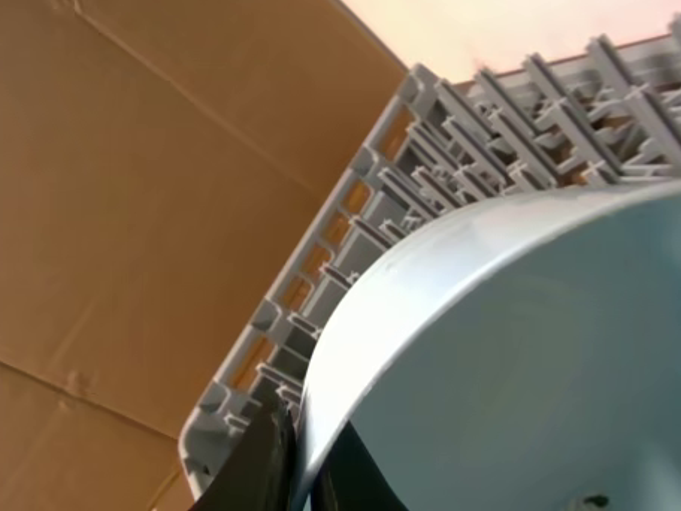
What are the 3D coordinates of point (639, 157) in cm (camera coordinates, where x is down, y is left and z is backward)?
(-6.7, -20.4, -35.3)

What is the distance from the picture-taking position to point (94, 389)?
574mm

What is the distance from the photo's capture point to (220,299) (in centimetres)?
62.6

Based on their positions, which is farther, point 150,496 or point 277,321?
point 150,496

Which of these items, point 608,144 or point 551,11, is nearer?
point 608,144

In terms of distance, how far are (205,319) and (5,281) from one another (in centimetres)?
23.5

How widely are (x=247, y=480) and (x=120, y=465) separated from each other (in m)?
0.66

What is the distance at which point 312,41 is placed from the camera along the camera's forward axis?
61.7 centimetres

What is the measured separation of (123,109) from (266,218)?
21.7 centimetres

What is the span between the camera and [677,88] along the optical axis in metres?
0.38

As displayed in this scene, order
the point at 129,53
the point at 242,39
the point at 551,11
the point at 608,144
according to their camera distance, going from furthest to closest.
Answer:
the point at 242,39
the point at 129,53
the point at 551,11
the point at 608,144

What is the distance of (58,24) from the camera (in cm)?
48.7

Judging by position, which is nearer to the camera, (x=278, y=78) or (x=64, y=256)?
(x=64, y=256)

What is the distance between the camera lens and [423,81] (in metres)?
0.52

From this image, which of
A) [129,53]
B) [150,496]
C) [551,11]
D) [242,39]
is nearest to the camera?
[551,11]

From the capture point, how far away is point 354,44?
25.28 inches

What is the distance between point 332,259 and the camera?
50.3cm

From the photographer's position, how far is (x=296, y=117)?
62.6 centimetres

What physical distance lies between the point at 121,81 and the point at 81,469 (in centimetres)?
48.2

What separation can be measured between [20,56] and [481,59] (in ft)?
1.68

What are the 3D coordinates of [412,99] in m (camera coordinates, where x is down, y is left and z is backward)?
(-0.165, -0.075, -0.522)

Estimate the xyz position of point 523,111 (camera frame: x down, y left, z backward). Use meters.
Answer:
(-0.131, -0.165, -0.458)

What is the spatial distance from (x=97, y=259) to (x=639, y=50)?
1.848ft
